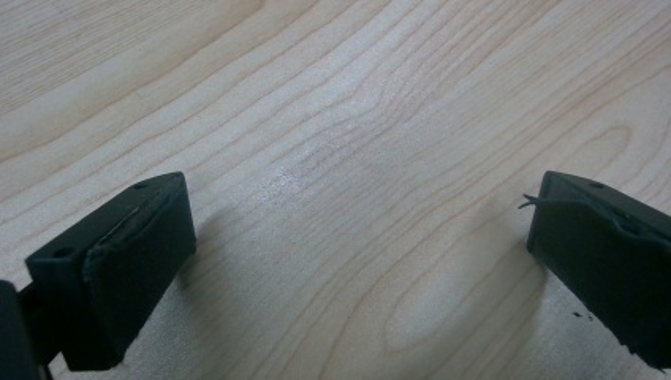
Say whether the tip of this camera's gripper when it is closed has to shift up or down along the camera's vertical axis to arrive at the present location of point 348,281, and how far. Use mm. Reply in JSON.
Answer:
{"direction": "down", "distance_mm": 23}

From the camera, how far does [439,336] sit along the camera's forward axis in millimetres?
88

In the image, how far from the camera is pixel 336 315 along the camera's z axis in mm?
90

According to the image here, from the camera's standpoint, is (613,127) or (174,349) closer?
(174,349)

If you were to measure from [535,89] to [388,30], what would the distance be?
5.5 cm

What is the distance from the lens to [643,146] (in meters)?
0.11

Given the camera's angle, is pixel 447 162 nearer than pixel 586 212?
No

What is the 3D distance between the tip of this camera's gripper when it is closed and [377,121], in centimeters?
2.5

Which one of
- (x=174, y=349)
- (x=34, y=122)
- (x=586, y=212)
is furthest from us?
(x=34, y=122)

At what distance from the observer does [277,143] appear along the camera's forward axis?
10.9cm

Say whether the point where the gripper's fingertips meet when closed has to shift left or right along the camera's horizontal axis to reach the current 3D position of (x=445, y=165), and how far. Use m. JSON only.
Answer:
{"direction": "right", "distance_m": 0.024}

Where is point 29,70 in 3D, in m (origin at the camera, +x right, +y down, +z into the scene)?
(-0.107, -0.042, 0.119)

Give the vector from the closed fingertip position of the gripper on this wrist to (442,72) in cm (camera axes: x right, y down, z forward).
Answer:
(2.7, -4.3, 0.8)

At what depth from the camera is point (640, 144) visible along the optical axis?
0.11 meters

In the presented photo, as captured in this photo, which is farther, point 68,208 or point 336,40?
point 336,40

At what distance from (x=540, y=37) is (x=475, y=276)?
0.09 meters

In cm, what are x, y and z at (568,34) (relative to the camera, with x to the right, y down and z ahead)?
(8.6, -5.8, 12.6)

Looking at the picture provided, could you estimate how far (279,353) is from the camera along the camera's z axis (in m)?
0.09

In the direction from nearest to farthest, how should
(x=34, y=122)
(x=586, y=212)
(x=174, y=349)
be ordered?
1. (x=586, y=212)
2. (x=174, y=349)
3. (x=34, y=122)

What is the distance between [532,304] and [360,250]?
4.8 centimetres

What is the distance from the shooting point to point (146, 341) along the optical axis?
3.44 inches

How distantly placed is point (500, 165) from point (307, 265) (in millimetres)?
66

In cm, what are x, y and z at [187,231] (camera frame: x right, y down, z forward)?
(-3.7, 1.0, 8.5)

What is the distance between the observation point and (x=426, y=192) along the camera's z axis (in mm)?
103

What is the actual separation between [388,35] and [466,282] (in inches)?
3.52

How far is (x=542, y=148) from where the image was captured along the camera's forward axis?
0.11 metres

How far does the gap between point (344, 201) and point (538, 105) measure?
74mm
